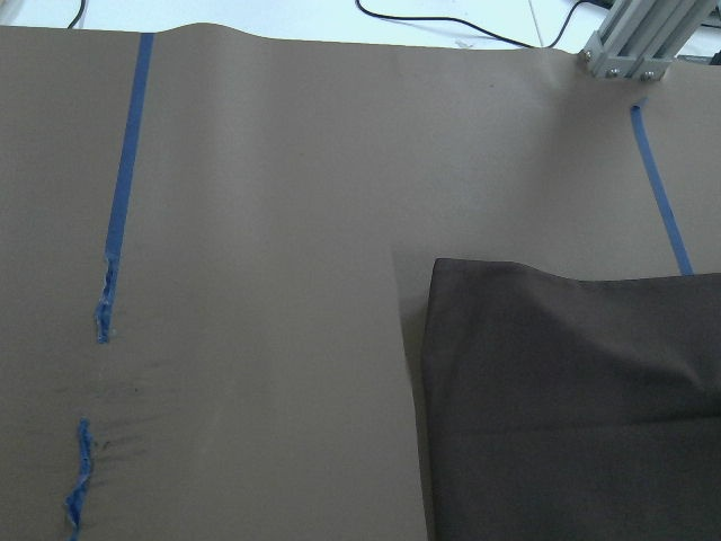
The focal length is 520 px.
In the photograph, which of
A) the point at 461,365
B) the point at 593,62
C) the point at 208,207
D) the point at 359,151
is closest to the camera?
the point at 461,365

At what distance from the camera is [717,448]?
1.074 ft

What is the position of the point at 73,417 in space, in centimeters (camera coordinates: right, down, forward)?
(-16.0, 8.0, 29.1)

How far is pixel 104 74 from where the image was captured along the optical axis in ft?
1.294

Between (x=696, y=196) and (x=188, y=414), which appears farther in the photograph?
(x=696, y=196)

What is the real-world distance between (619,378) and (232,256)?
10.37 inches

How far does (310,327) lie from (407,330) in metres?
0.062

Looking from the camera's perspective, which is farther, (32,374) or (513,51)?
(513,51)

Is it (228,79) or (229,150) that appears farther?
(228,79)

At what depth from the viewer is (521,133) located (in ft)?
1.374

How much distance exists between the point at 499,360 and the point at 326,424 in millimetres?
117

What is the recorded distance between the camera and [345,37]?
1.920 feet

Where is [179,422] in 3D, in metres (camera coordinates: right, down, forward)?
(-0.103, 0.084, 0.297)

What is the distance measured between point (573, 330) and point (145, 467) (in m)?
0.276

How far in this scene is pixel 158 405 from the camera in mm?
299

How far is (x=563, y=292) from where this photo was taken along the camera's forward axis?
14.26 inches

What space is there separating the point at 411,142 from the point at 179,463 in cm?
27.2

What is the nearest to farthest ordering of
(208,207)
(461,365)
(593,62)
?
1. (461,365)
2. (208,207)
3. (593,62)

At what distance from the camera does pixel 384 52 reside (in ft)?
1.440

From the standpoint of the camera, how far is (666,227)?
39.8 cm

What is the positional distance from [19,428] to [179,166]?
19.0 cm

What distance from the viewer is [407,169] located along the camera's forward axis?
15.38 inches

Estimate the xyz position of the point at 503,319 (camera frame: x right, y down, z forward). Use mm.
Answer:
(94, 30, 347)
